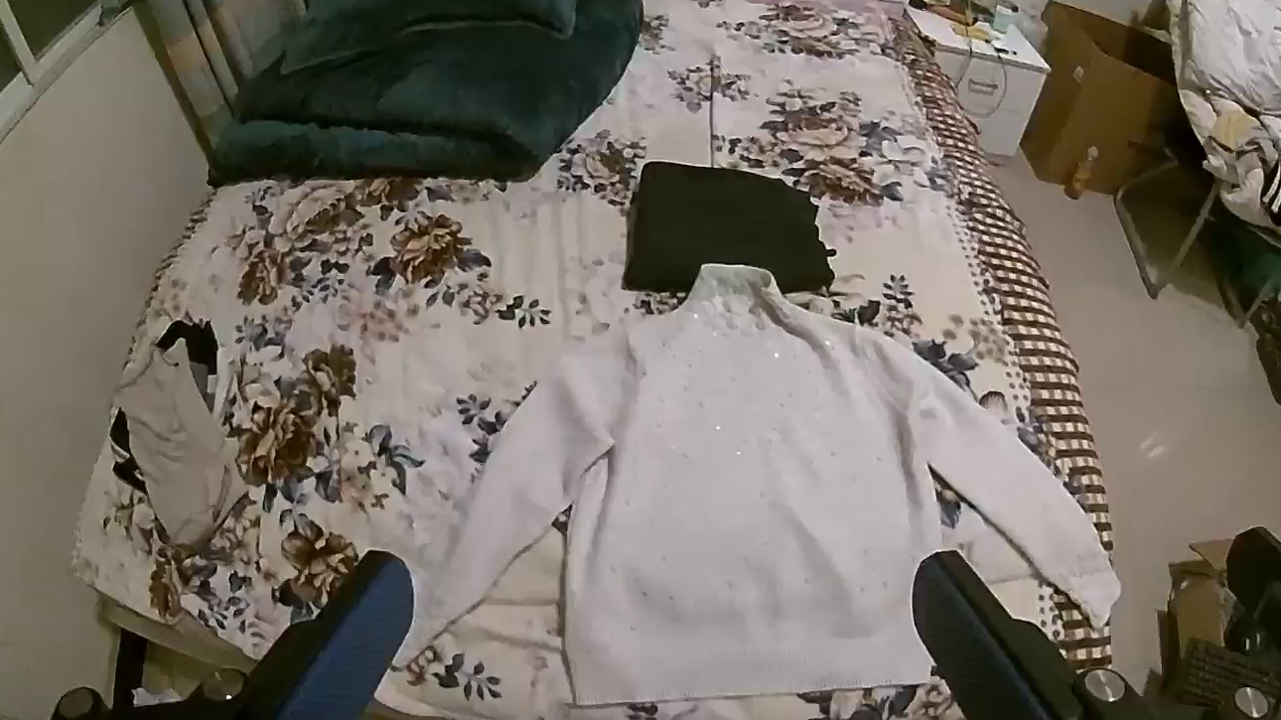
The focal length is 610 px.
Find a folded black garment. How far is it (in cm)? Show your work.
Position in the image: (726, 240)
Edges: (627, 226), (819, 233)
Apparent size = sqrt((819 - 627)^2 + (233 - 226)^2) = 192 px
Physical size ≈ 30.1 cm
Distance from the camera = focal length * physical size / apparent size = 610 * 30.1 / 192 = 95.6 cm
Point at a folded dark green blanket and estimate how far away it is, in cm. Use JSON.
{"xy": [438, 72], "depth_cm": 98.0}
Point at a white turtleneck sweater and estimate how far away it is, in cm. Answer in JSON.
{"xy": [746, 489], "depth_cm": 71.4}
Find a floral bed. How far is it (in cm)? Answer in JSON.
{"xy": [378, 300], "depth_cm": 87.4}
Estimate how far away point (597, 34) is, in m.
1.185
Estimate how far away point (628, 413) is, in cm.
77.1
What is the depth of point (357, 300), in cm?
87.2
